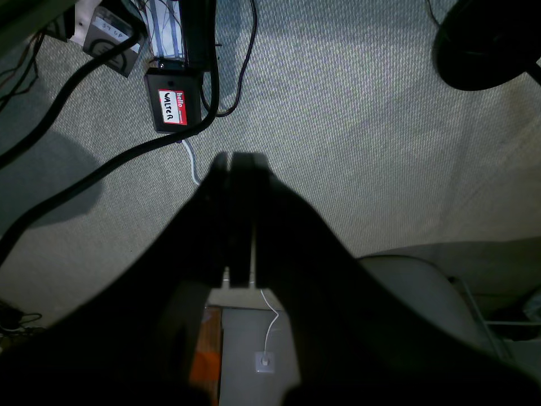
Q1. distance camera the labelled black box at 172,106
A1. About 23.1 in.

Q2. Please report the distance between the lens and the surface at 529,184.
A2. About 38.9 in.

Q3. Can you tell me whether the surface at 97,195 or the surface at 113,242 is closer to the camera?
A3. The surface at 97,195.

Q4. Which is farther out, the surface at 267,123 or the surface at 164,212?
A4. The surface at 164,212.

